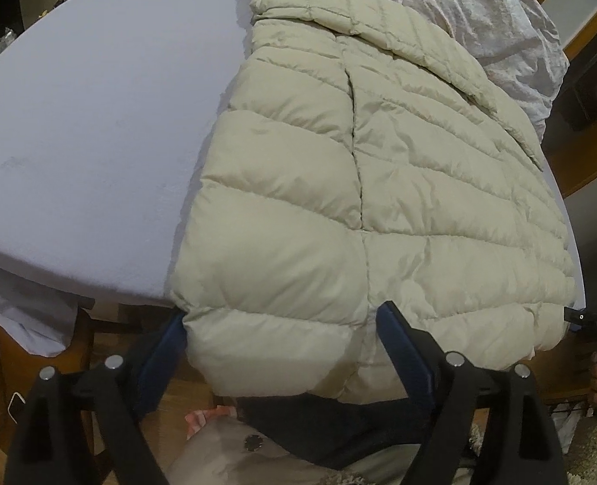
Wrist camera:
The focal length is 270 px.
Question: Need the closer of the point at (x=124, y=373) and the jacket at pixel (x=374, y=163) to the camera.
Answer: point at (x=124, y=373)

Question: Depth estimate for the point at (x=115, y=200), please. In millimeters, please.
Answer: 106

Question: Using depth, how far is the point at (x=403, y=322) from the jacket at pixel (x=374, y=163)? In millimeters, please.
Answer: 88

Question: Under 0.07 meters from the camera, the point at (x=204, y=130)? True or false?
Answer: False.

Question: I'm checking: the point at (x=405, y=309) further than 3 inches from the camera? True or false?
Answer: True.

